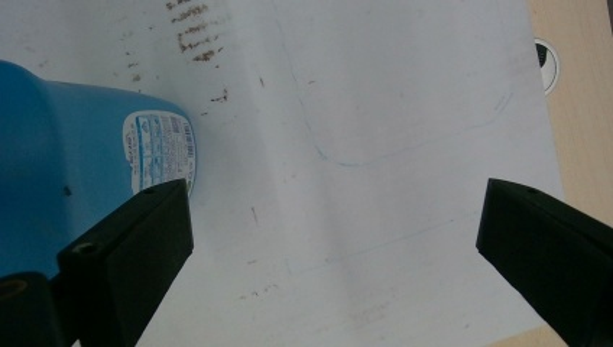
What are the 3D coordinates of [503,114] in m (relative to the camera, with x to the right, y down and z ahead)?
(0.169, -0.050, 0.266)

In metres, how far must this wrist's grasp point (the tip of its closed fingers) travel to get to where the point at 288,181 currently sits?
0.148

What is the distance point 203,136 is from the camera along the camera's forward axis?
0.249 m

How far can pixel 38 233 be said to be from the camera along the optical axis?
0.324ft

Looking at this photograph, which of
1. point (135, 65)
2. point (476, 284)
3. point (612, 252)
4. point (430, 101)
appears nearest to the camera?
point (612, 252)

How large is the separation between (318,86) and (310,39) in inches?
1.43

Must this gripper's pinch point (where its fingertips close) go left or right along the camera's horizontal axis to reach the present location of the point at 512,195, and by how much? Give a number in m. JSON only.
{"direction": "right", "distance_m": 0.046}

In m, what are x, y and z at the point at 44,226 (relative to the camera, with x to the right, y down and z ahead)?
(-0.083, 0.017, 0.099)

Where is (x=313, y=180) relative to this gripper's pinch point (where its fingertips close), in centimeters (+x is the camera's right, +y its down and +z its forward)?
(-0.3, -0.1, 14.7)

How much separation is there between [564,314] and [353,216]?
0.644 feet

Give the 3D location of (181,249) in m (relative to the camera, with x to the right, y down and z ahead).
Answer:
(-0.036, 0.022, 0.091)

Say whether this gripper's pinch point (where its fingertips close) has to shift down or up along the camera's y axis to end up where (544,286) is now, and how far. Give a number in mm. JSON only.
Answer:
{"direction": "down", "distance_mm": 21}

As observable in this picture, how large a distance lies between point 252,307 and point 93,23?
0.256 meters

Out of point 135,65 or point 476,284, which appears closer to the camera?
point 135,65

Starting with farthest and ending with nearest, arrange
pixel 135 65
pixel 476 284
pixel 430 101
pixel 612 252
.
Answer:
pixel 476 284
pixel 430 101
pixel 135 65
pixel 612 252

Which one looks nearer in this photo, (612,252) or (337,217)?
(612,252)

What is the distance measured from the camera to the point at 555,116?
0.280 m

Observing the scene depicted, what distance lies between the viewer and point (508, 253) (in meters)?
0.086

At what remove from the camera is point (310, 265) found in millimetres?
267

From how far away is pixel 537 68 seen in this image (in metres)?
0.263

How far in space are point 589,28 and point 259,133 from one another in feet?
0.992

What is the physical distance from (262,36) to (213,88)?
0.183ft

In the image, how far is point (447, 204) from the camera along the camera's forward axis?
0.271 metres

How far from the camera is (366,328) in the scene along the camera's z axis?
0.277 metres

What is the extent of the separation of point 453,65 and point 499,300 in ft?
0.700

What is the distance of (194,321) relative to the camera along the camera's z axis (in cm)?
26.5
